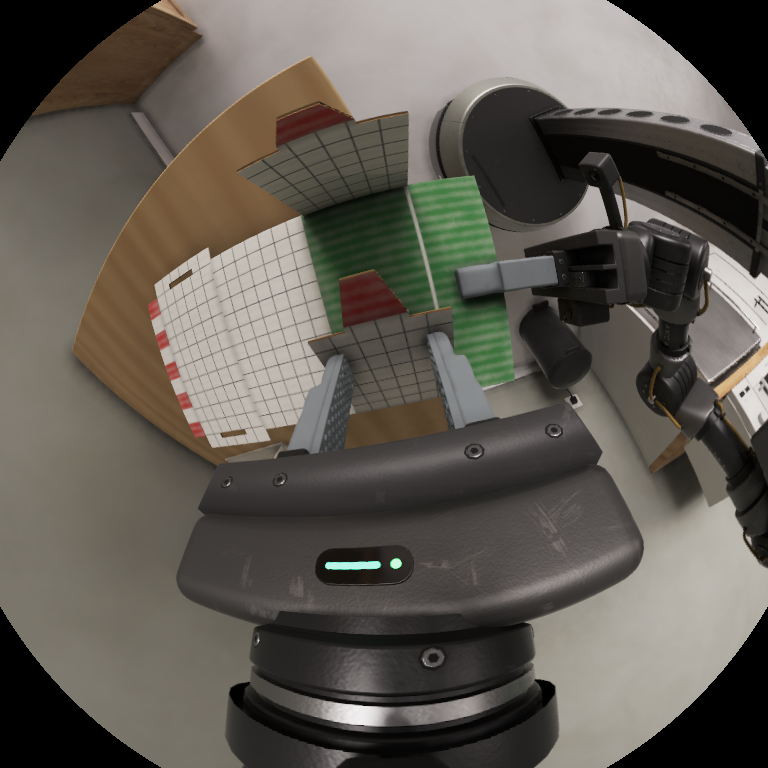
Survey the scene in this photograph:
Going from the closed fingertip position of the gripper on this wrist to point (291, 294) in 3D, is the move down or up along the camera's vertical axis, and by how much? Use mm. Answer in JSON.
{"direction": "up", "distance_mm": 52}

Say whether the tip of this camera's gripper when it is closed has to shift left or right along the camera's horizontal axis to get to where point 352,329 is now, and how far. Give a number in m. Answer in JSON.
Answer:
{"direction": "left", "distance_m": 0.019}

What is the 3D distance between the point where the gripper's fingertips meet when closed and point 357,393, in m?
0.05

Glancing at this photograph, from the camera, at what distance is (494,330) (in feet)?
0.60

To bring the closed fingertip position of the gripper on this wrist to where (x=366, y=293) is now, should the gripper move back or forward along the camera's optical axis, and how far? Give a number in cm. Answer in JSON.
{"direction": "back", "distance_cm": 3.5}

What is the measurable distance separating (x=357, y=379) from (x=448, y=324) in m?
0.07

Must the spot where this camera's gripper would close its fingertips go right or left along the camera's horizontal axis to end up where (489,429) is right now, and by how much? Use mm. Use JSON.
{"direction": "right", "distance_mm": 23}

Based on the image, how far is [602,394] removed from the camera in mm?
1126

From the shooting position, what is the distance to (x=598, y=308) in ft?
0.50

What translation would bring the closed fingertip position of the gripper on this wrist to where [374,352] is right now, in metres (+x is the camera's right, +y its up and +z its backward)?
(-0.008, 0.004, 0.000)

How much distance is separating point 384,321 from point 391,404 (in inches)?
3.43

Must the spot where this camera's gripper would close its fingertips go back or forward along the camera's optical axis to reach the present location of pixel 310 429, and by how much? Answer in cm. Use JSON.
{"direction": "back", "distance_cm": 5.2}

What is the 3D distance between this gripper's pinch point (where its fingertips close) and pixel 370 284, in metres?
0.05

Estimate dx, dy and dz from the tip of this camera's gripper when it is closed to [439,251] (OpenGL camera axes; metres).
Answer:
(0.035, 0.077, -0.015)

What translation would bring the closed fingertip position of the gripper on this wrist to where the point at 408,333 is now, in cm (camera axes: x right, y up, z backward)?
(1.0, 1.3, 1.1)

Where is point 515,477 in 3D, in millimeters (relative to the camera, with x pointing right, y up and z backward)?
(27, -19, -49)

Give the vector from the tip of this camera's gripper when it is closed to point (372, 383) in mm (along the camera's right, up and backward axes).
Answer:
(-11, -14, -27)

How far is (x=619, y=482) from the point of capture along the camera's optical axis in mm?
839

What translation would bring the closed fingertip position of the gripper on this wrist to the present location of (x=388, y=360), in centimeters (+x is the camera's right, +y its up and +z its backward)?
(0.0, 0.0, -0.8)

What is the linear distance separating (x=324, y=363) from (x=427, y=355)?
0.06 metres
